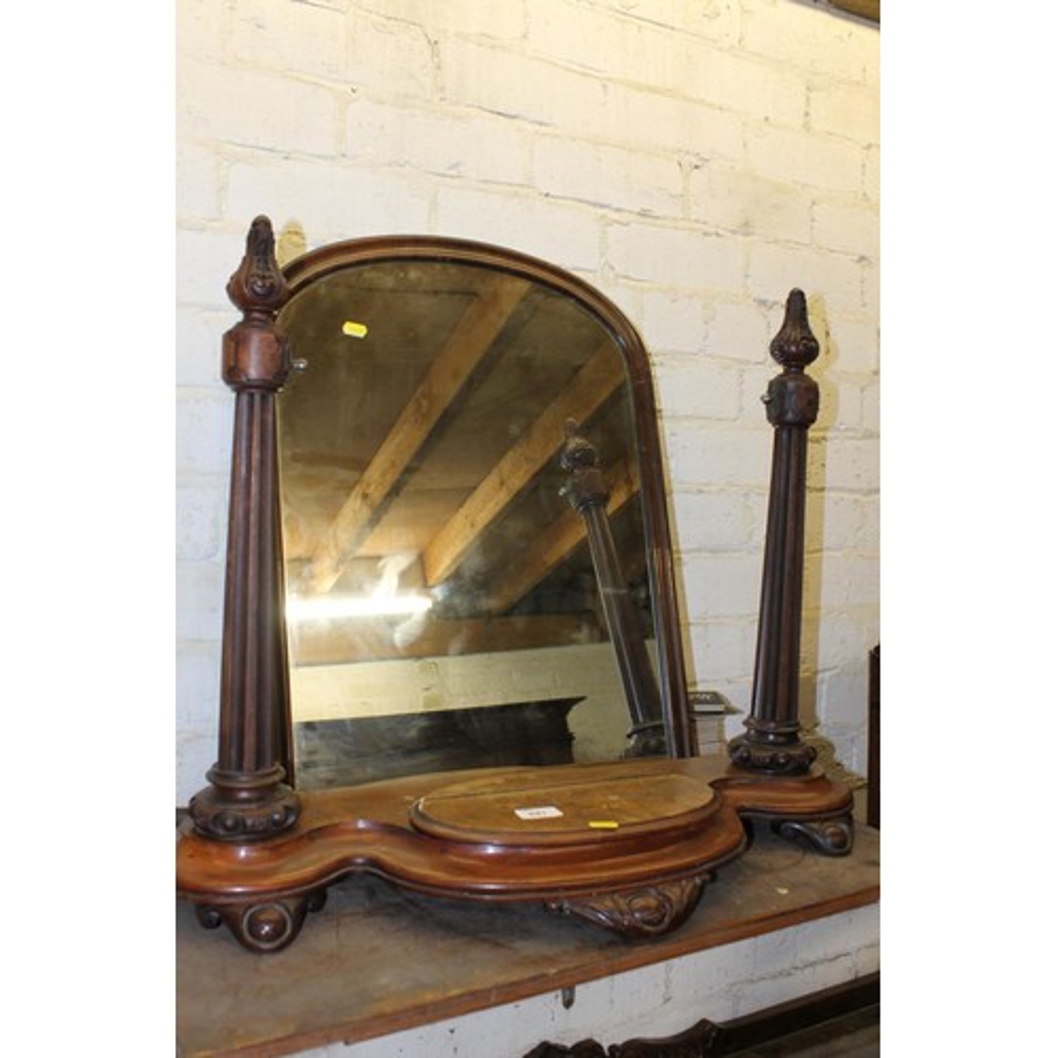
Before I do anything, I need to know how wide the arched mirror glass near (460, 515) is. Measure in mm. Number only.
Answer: 459
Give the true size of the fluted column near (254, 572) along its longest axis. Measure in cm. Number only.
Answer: 62.3
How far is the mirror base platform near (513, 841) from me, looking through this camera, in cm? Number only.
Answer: 157.6
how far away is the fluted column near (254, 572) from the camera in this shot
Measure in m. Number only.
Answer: 1.590
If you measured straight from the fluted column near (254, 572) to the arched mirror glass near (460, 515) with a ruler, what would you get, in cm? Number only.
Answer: 38.7
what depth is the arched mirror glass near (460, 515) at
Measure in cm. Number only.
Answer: 192.1
